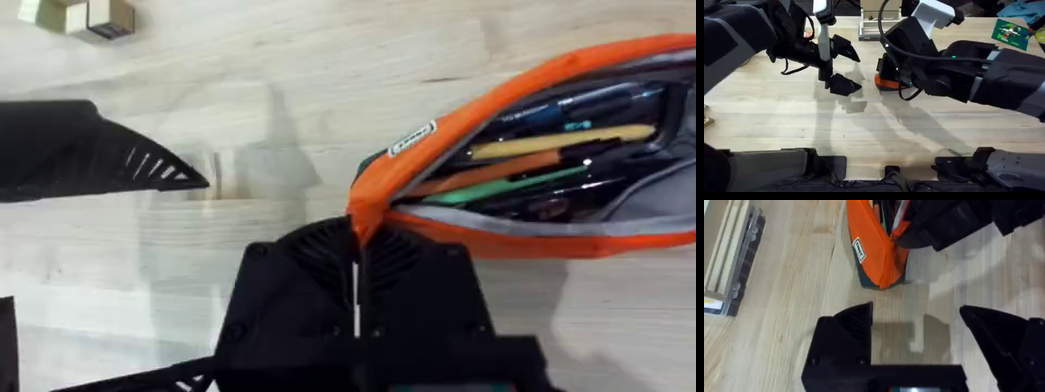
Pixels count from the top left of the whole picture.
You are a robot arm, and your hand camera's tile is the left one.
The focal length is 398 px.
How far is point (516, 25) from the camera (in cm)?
29.9
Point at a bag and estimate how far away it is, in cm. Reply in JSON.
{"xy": [511, 163], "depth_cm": 24.5}
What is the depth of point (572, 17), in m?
0.286
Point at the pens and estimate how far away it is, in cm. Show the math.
Pixel: (545, 147)
Endpoints: (468, 153), (651, 129)
Size in the image = √((651 - 468)² + (153 - 129)²) = 185 px
Physical size ≈ 11.1 cm
Distance = focal length × physical size / size in the image = 398 × 11.1 / 185 = 23.9 cm
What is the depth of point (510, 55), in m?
0.298
